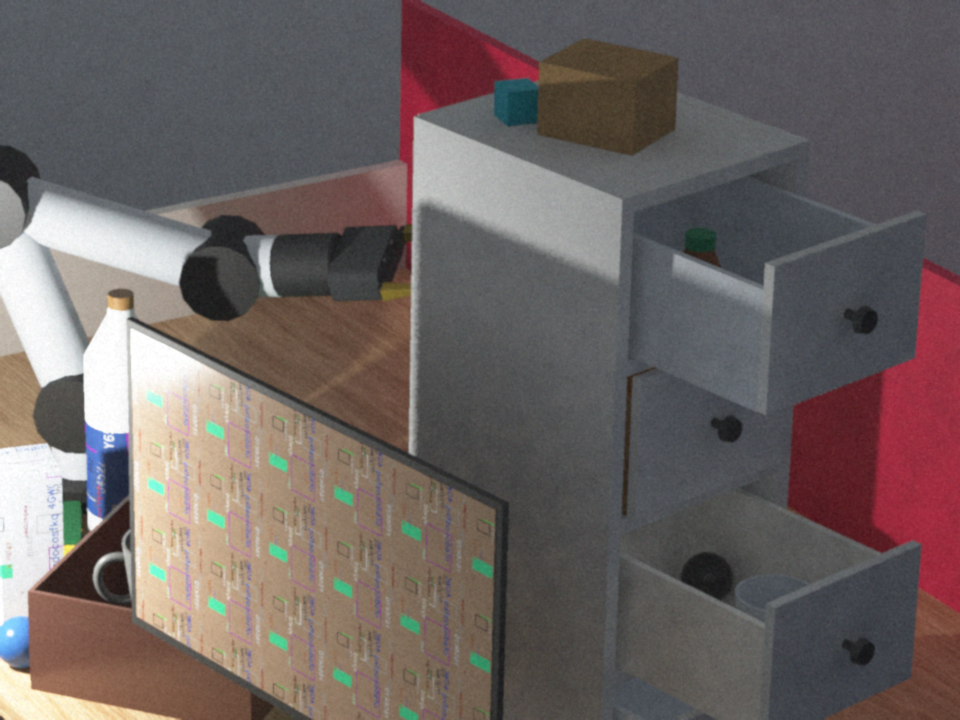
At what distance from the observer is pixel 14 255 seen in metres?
4.151

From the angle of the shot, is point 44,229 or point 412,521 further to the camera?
point 44,229

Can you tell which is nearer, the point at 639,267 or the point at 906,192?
the point at 639,267

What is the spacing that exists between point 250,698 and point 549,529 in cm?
43.5

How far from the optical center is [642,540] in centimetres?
365.4

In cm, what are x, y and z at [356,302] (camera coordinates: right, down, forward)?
(-17.0, -7.9, 487.7)

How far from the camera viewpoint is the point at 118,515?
4.000 metres

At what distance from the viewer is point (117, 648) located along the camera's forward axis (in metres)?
3.797

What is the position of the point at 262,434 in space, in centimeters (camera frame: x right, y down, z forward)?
(-21.4, 7.3, 348.9)

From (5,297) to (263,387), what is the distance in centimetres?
80.2

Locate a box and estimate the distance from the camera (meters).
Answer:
(607,96), 3.420 meters

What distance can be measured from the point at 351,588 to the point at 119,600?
501 mm

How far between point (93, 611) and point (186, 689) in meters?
0.130

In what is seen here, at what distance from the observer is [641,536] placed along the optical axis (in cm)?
365.1

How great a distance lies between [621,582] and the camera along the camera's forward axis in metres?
3.505

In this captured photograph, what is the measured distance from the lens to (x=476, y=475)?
11.781 feet

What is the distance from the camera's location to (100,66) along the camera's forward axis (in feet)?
23.251

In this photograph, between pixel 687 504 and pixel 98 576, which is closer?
pixel 687 504
